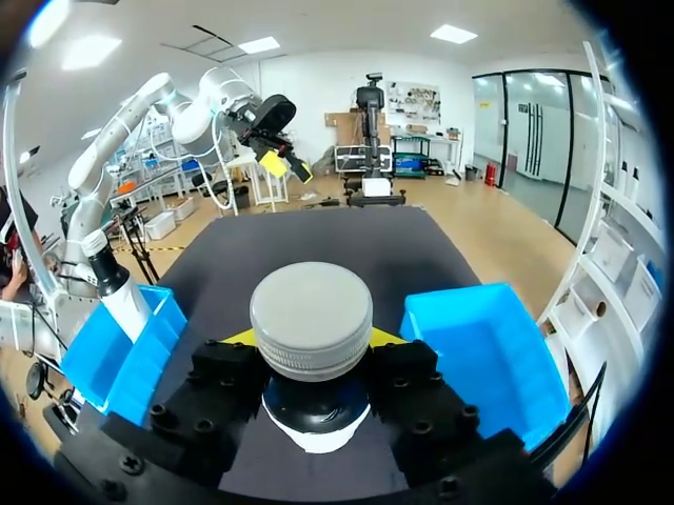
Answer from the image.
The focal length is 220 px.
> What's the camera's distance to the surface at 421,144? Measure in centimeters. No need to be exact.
362 cm
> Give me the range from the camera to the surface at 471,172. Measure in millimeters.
3337 mm
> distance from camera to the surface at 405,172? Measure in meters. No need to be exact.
3.56 m
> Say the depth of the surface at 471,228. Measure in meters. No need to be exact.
2.00 m
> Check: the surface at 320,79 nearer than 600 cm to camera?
Yes
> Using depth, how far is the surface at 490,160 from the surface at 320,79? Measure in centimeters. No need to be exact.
363 cm
